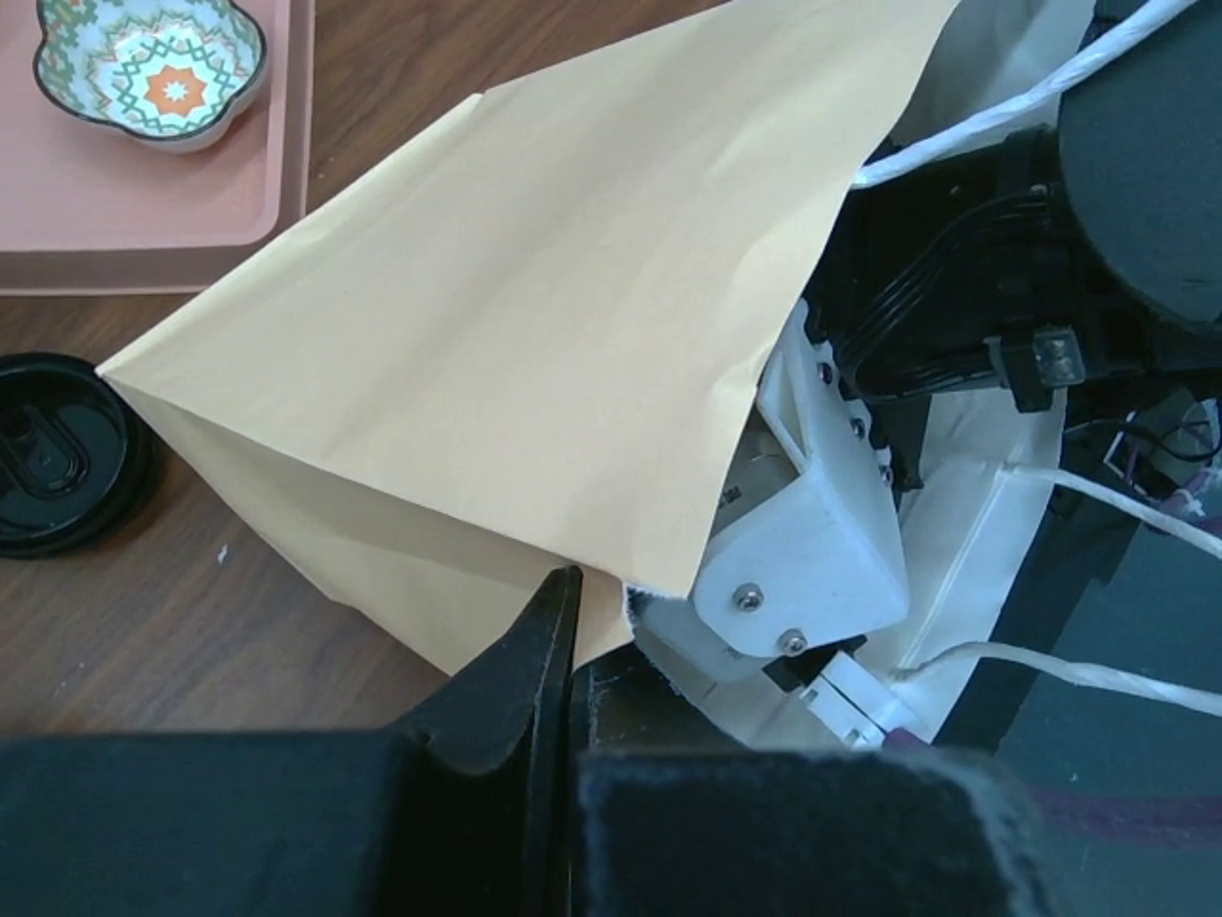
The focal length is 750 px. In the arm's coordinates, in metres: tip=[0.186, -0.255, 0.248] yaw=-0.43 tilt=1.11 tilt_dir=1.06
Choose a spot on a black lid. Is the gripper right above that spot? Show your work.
Black lid: at (79, 453)
Where the gripper would land: (582, 587)
Error right in the picture ≈ -0.203 m
Error up in the picture ≈ 0.076 m
Picture right, in the arm's axes = (cos(yaw), sin(yaw)) = (cos(-0.43), sin(-0.43)) = (0.909, -0.417)
Picture up, in the arm's axes = (-sin(yaw), cos(yaw)) = (0.417, 0.909)
Move = error right · picture right + error up · picture up = -0.203 · (0.909, -0.417) + 0.076 · (0.417, 0.909) = (-0.153, 0.154) m
Goal = tip + move = (0.186, -0.255) + (-0.153, 0.154) = (0.033, -0.101) m
Length of the move = √((-0.153)² + 0.154²) = 0.217 m
Lined up (within 0.02 m)? 0.217 ≥ 0.02, so no
